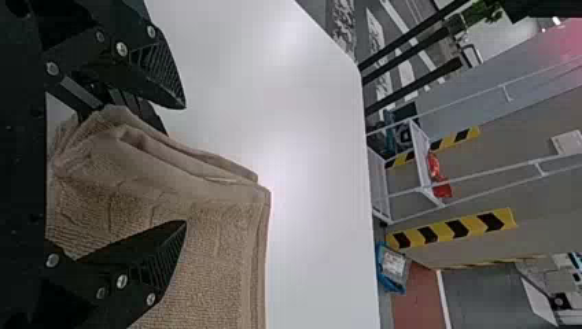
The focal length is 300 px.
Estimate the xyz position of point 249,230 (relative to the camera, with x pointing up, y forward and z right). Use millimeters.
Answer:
(-65, 285, -44)

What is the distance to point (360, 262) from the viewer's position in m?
0.43

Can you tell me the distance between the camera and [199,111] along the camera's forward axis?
32.0 centimetres

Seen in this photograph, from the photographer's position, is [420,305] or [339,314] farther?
[420,305]

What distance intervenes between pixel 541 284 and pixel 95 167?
8.25 m

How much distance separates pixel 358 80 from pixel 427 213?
1.59m

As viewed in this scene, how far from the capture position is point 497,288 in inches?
148.70

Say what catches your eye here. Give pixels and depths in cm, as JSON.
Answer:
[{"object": "towel", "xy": [212, 240], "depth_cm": 26.0}]

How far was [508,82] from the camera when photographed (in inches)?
69.44

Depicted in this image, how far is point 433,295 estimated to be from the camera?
7.978 feet

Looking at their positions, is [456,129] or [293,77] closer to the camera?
[293,77]

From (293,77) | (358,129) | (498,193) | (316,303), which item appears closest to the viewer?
(316,303)

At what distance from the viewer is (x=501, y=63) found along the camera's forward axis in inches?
82.04

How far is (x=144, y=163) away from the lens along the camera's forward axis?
220 mm

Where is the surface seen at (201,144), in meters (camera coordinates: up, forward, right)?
(0.019, 0.305, -0.097)

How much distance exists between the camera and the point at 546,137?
5.569ft

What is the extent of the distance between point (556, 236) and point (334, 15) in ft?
8.13

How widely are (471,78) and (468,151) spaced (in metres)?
0.60
